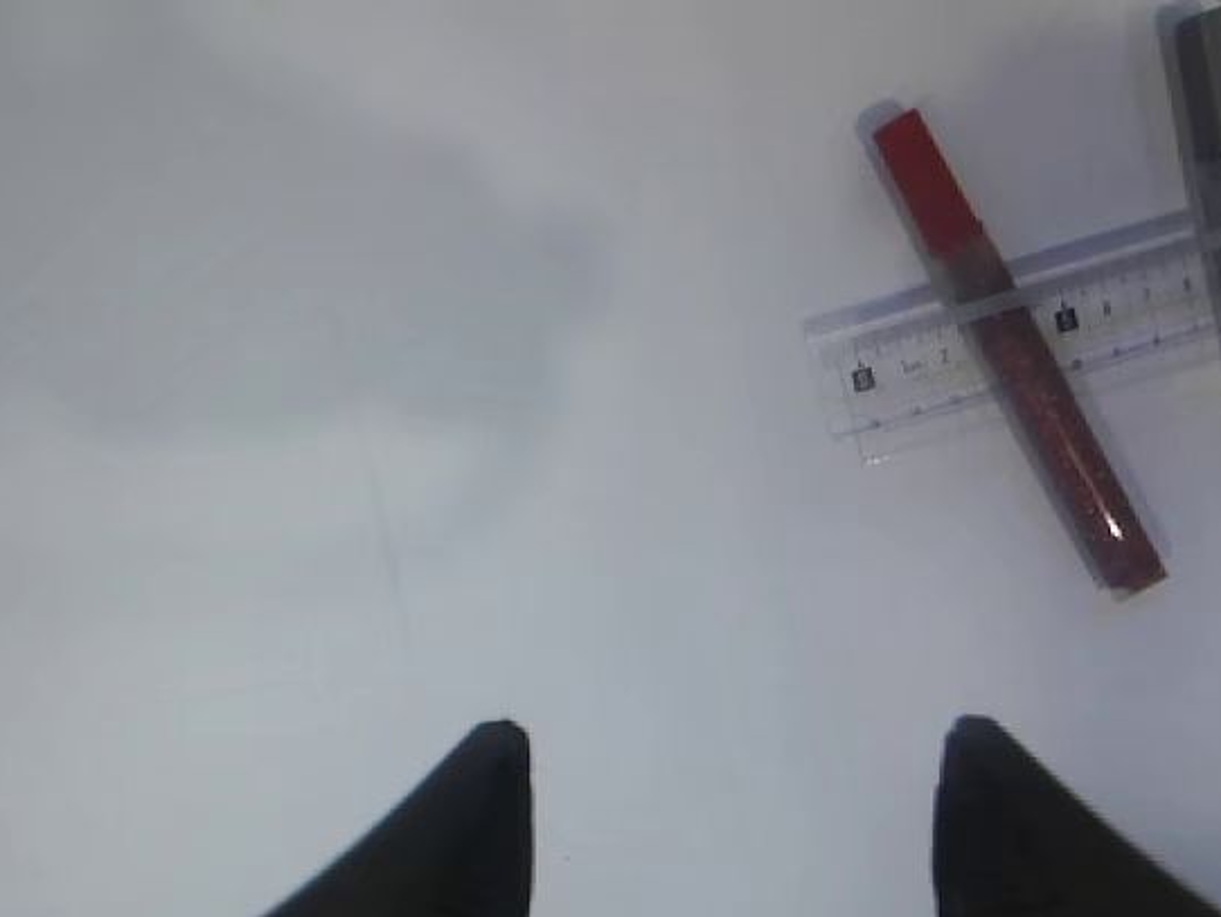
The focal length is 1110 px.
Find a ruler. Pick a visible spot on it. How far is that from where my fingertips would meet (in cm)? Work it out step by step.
Where the fingertips would meet: at (735, 795), depth ≈ 12.0 cm
Ruler: at (1123, 309), depth ≈ 27.0 cm
Forward = object depth − fingertip depth = 27.0 − 12.0 = 15.0 cm
Right of the fingertips ≈ 9.6 cm
Down from the fingertips ≈ -7.9 cm
Straight-line distance = √(forward² + right² + down²) = √(15.0² + 9.6² + (-7.9)²) = 19.5 cm
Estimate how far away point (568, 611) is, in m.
0.270
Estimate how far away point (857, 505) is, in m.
0.272
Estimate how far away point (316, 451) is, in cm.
25.9
